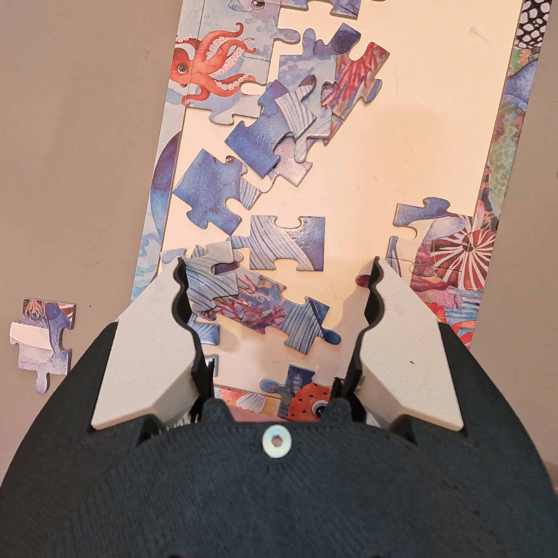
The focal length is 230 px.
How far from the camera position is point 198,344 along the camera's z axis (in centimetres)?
7.7

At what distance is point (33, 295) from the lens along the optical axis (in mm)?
153

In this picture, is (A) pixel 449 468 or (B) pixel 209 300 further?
(B) pixel 209 300

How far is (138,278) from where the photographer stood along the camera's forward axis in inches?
5.92

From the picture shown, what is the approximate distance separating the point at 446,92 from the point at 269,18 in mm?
117

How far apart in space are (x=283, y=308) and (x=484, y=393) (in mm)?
102

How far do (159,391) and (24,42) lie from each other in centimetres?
23.6

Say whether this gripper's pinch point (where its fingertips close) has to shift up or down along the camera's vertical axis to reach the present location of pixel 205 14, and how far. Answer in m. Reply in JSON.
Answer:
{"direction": "up", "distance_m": 0.147}

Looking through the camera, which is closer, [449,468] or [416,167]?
[449,468]

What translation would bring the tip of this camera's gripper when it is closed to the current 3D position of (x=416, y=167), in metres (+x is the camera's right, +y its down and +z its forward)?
(0.085, -0.053, -0.007)

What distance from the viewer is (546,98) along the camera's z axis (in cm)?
14.1

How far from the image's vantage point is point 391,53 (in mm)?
142

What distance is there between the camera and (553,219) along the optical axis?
0.469 ft

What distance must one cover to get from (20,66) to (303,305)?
0.235 m

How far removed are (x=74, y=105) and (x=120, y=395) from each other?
0.612ft

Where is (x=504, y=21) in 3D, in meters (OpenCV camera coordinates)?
(0.135, -0.154, 0.140)

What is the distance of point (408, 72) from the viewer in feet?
0.468

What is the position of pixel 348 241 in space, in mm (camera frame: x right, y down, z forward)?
(44, -24, 148)

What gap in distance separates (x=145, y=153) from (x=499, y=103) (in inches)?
8.67

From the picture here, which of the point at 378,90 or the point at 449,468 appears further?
the point at 378,90

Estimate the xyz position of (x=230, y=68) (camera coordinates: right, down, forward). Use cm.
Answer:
(-3.0, -13.0, 14.5)

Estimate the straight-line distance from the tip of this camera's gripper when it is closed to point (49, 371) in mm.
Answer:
169

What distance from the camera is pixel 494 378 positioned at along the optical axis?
147 mm

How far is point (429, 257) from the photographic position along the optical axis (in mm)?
146

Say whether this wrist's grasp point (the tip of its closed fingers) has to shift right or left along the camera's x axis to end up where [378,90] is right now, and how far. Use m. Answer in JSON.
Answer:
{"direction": "right", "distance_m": 0.061}
